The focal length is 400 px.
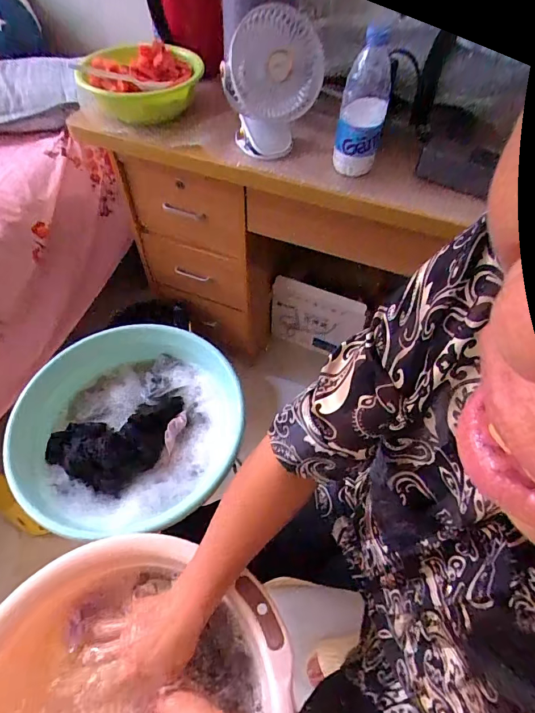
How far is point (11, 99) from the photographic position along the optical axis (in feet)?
3.428

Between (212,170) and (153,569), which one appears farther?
(212,170)

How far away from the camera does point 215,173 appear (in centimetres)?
78.4

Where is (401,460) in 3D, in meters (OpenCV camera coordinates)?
(0.104, 0.080, 0.310)

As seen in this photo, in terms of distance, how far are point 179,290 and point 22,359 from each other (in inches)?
17.54

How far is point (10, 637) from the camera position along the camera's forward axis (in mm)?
468

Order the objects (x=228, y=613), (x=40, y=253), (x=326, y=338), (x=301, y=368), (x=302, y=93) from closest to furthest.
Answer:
(x=228, y=613)
(x=302, y=93)
(x=40, y=253)
(x=326, y=338)
(x=301, y=368)

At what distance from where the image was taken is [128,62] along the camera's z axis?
31.99 inches

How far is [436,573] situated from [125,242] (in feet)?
3.966

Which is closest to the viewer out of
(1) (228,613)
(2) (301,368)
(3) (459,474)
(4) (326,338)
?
(3) (459,474)

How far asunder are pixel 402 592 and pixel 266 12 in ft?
3.017

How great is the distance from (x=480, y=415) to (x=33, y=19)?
5.066 feet

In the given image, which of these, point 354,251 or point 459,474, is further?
point 354,251

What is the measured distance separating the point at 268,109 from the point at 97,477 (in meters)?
0.677

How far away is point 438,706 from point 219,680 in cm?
29.0

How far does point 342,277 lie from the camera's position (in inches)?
53.42

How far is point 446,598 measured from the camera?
0.986 feet

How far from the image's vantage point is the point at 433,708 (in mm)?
291

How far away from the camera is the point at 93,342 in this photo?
2.289 feet

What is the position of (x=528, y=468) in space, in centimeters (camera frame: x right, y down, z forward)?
(6.3, 2.7, 9.7)

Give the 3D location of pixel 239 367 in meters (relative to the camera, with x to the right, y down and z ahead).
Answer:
(-0.098, 0.039, 1.405)

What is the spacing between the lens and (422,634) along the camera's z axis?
1.137 feet

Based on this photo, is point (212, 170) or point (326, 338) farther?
point (326, 338)
